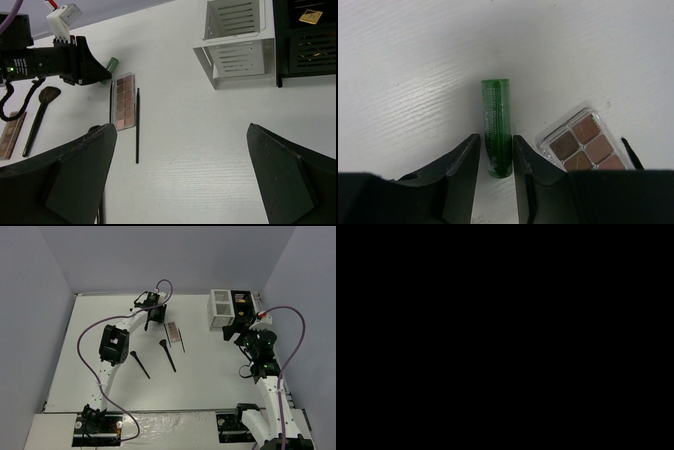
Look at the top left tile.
Which side of the fingers is the small gold square near <312, 16> on, and how far over? A rough figure will do. Answer: Right: 17 centimeters
Tool tip moves 30 centimeters along its heading. Still short of the small gold square near <312, 16> afterwards? Return a boolean. Answer: False
